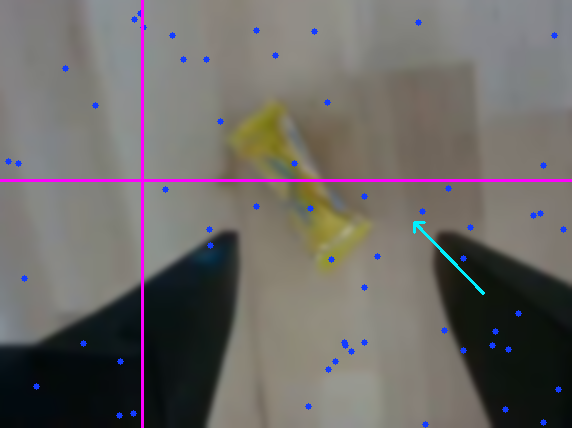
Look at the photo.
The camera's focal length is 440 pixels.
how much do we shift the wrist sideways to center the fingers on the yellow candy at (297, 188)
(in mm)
Left 14 millimeters
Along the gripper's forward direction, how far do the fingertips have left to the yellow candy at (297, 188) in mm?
46 millimeters
